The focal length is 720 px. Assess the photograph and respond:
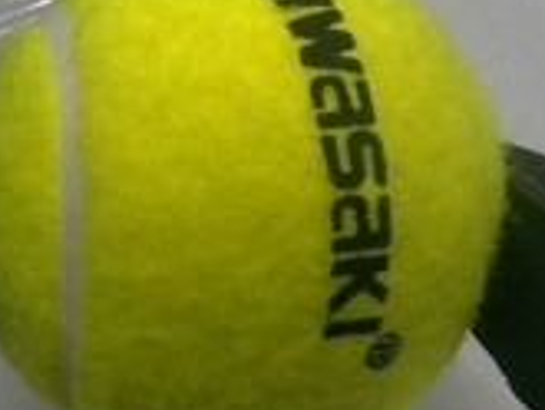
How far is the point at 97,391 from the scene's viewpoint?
0.230ft

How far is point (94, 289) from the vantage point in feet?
0.215

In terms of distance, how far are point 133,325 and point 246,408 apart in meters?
0.013

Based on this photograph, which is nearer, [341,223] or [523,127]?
[341,223]

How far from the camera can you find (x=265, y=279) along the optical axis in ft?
0.212

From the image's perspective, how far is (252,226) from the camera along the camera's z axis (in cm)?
6.3

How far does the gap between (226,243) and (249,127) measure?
0.40 inches

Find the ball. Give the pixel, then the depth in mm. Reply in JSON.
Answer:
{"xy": [229, 196], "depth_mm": 63}

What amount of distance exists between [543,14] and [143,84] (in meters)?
0.266

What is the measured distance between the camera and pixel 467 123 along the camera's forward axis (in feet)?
0.245

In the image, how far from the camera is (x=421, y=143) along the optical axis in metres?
0.069

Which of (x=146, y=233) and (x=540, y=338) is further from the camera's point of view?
(x=540, y=338)

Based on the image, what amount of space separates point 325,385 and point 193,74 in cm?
3.2

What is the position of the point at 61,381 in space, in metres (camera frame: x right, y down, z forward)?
(-0.022, 0.018, 0.072)

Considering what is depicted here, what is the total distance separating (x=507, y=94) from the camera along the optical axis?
25.3cm

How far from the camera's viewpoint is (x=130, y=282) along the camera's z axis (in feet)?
0.211

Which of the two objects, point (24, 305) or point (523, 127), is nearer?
point (24, 305)

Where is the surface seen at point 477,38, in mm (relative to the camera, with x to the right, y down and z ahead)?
(75, -62, 279)
